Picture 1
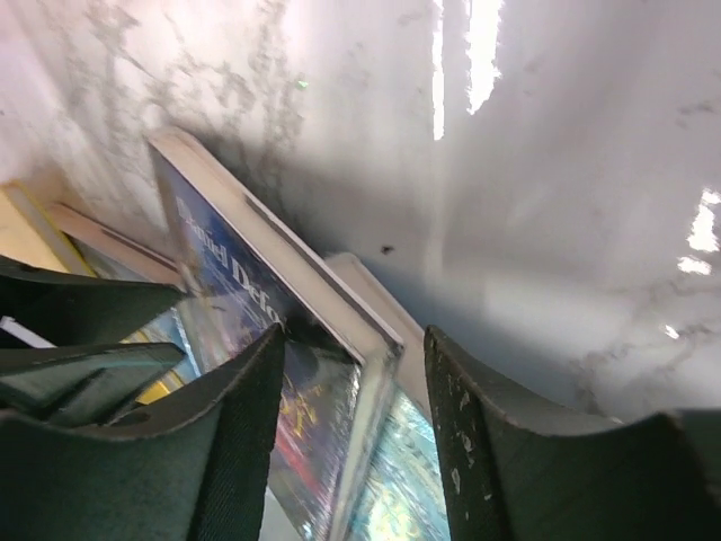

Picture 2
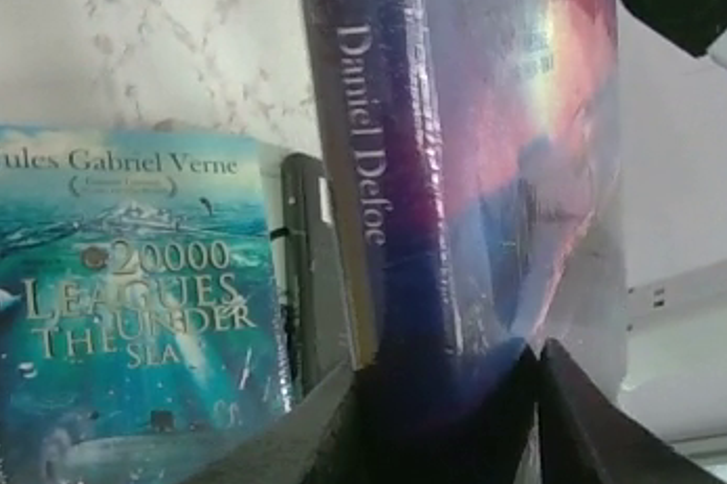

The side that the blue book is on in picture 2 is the left.
